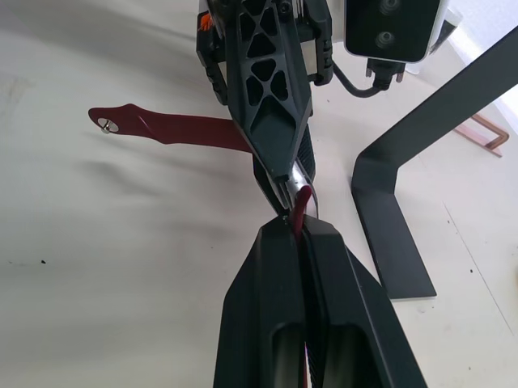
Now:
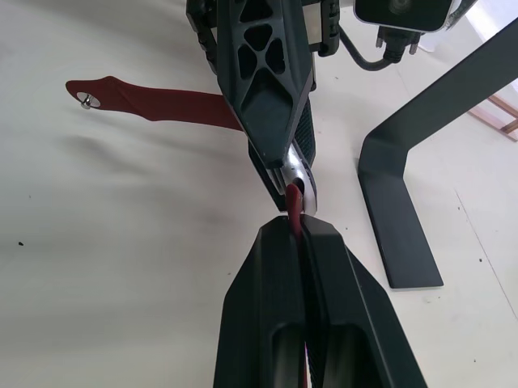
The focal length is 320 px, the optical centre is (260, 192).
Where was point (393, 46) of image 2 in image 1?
[381, 75]
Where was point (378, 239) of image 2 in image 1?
[373, 252]
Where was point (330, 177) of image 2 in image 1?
[326, 194]
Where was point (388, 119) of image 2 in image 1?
[378, 139]
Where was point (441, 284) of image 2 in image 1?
[434, 294]
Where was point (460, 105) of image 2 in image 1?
[447, 123]
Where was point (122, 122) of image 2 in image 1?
[134, 146]
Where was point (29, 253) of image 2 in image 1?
[53, 268]
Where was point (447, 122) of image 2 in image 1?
[433, 141]
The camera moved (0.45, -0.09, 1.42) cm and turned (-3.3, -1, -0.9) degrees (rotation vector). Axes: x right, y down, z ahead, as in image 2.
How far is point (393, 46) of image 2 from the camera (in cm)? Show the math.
In image 1: (381, 75)
Lens distortion: small
Without the rotation = (381, 75) rotated by (3.3, 1, 0.9) degrees = (392, 55)
Parallax in y = 55 - 46 = 9 px, too small to triangulate
Depth ≈ 16.5 cm
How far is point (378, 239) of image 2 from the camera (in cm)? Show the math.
In image 1: (373, 252)
Lens distortion: small
Without the rotation = (373, 252) rotated by (3.3, 1, 0.9) degrees = (377, 235)
Parallax in y = 235 - 239 = -4 px, too small to triangulate
Depth ≈ 23.2 cm
